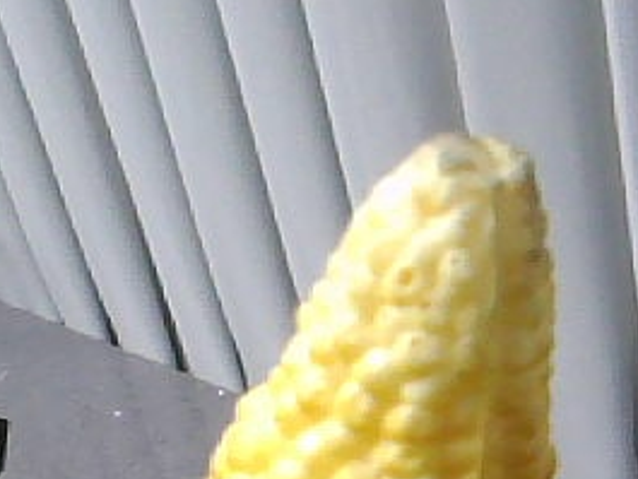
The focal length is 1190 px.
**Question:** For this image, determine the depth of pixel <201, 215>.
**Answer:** 1.10 meters

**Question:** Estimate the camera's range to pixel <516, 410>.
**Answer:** 0.10 meters

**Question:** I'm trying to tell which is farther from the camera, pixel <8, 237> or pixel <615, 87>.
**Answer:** pixel <8, 237>

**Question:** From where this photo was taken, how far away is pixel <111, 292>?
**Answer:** 1.32 meters

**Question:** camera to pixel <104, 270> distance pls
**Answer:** 1.31 meters

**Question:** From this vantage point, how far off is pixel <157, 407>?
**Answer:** 1.26 meters

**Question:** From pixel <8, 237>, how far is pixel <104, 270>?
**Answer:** 0.19 meters

